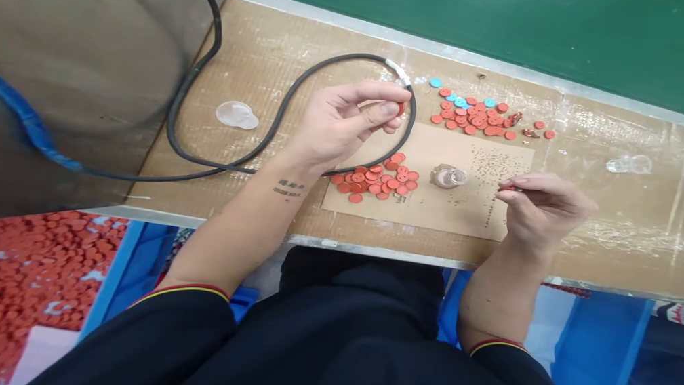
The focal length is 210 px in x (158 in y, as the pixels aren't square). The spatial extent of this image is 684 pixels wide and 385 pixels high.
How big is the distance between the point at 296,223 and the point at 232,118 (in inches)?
7.53

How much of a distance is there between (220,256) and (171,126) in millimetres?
214

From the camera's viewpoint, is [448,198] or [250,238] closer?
[250,238]

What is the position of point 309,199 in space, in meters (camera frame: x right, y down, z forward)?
(-0.042, 0.011, 0.303)

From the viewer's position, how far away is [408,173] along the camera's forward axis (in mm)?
285

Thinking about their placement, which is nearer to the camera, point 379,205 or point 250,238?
point 250,238

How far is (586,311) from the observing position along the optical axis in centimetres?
53.5

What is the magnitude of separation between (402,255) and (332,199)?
0.14 meters

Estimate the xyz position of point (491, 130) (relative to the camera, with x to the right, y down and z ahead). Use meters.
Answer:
(0.228, -0.125, 0.281)

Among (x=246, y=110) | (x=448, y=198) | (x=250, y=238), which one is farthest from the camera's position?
(x=448, y=198)

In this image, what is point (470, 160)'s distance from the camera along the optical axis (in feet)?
0.94

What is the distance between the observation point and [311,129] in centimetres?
17.2

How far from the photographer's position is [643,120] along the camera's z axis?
28.1 centimetres

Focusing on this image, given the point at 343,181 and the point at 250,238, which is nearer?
the point at 250,238

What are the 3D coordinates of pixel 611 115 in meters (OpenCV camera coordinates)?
(0.458, -0.173, 0.281)

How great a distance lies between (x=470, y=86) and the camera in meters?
0.28

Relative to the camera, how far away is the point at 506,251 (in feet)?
0.82

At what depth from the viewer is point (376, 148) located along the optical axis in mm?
285

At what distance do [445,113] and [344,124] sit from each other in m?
0.21

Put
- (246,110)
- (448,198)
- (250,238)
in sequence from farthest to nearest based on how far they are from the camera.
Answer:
(448,198) > (246,110) > (250,238)

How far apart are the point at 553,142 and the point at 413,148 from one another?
0.775ft

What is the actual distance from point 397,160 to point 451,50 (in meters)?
0.24

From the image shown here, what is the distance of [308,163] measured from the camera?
0.20 m
